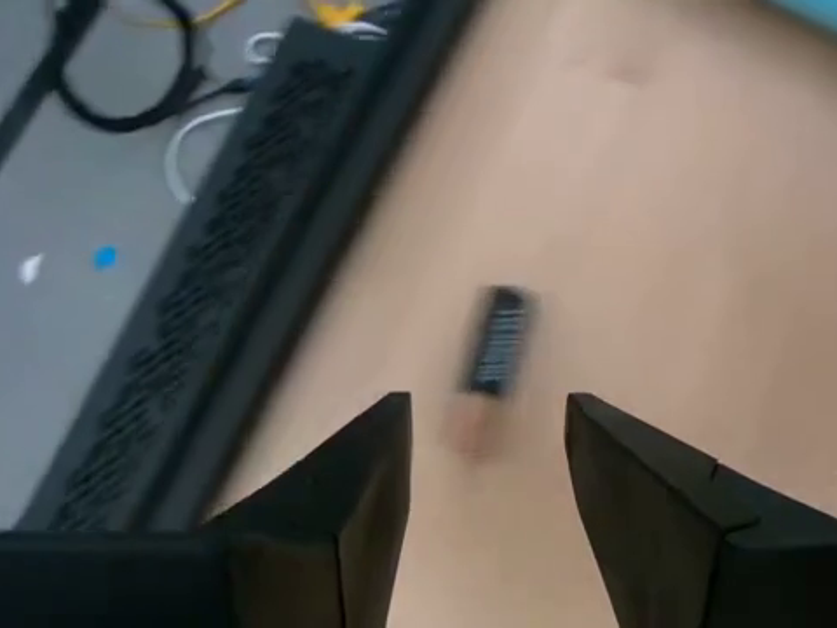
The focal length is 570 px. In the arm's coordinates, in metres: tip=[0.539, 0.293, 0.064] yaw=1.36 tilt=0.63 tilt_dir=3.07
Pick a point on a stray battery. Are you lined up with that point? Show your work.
Stray battery: pixel (497, 341)
Where the gripper would land if lowered vertically: (503, 435)
Offset right in the picture ≈ 0.000 m
Offset up in the picture ≈ 0.025 m
Picture right, in the arm's axes = (cos(yaw), sin(yaw)) = (cos(1.36), sin(1.36)) = (0.209, 0.978)
Picture up, in the arm's axes = (-sin(yaw), cos(yaw)) = (-0.978, 0.209)
Move = offset right * picture right + offset up * picture up = 0.000 * (0.209, 0.978) + 0.025 * (-0.978, 0.209) = (-0.024, 0.005) m
Goal = tip + move = (0.539, 0.293) + (-0.024, 0.005) = (0.515, 0.298) m
Distance to move = sqrt((-0.024)^2 + 0.005^2) = 0.025 m
Lined up (within 0.02 m)? 0.025 >= 0.02, so no
